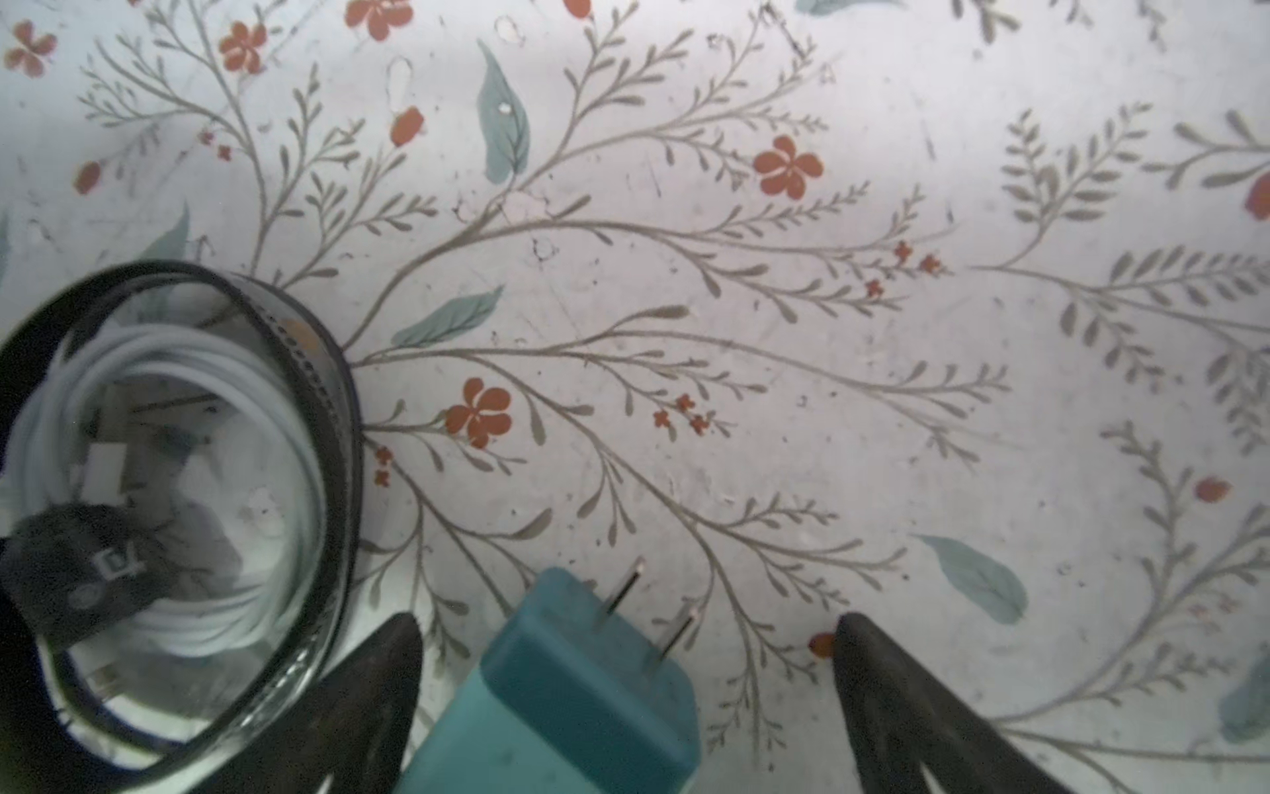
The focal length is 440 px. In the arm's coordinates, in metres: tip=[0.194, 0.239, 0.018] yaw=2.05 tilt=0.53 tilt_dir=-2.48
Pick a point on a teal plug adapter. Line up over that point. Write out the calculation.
Teal plug adapter: pixel (570, 686)
Where the gripper would land: (631, 642)
Gap right in the picture ≈ -0.008 m
Gap up in the picture ≈ 0.003 m
Picture right, in the arm's axes = (cos(yaw), sin(yaw)) = (cos(2.05), sin(2.05)) = (-0.461, 0.887)
Picture up, in the arm's axes = (-sin(yaw), cos(yaw)) = (-0.887, -0.461)
Move = gap right * picture right + gap up * picture up = -0.008 * (-0.461, 0.887) + 0.003 * (-0.887, -0.461) = (0.001, -0.008) m
Goal = tip + move = (0.194, 0.239) + (0.001, -0.008) = (0.195, 0.231) m
Distance to move = sqrt(0.001^2 + (-0.008)^2) = 0.008 m
Lined up before moving (within 0.02 m)? 0.008 < 0.02, so yes
